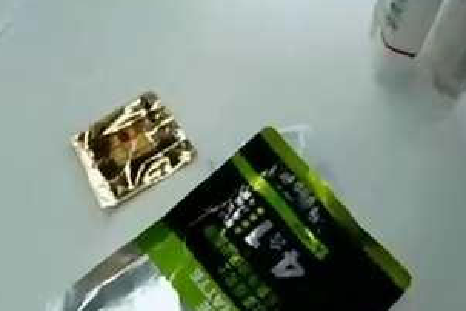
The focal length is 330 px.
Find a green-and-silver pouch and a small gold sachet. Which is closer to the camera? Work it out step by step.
Green-and-silver pouch: at (226, 297), depth ≈ 15.5 cm
Small gold sachet: at (134, 150), depth ≈ 19.3 cm
Depths: 15.5 < 19.3
Closer: green-and-silver pouch
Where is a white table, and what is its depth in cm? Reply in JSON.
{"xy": [309, 36], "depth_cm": 22.0}
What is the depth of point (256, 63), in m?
0.212
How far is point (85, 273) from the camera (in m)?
0.169
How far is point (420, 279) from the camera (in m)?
0.147
